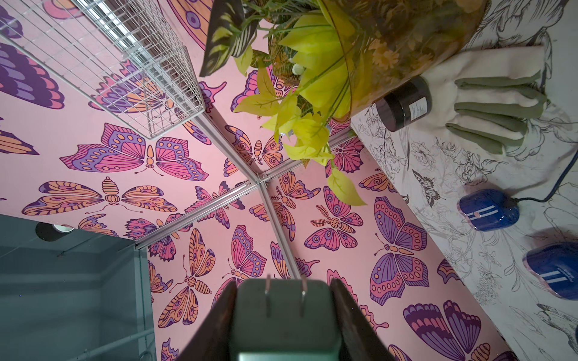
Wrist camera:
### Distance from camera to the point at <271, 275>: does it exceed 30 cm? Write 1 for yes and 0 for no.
1

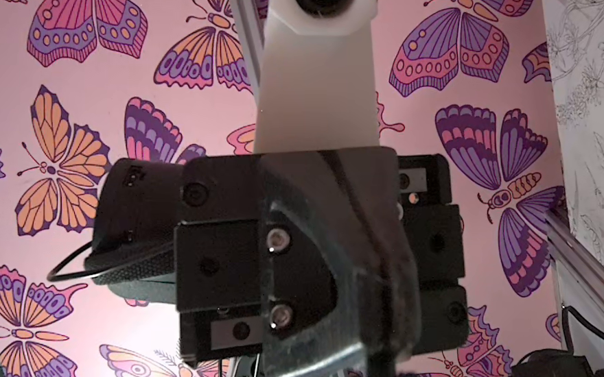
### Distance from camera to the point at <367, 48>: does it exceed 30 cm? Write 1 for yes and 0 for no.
0

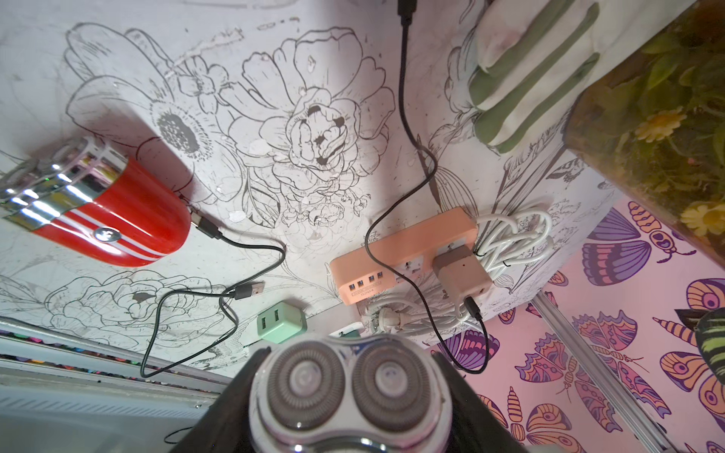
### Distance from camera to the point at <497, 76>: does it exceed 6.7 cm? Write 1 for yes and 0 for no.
1

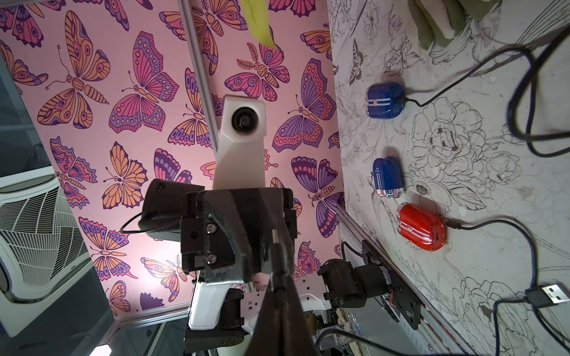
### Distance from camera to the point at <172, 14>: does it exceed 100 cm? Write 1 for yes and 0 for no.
0

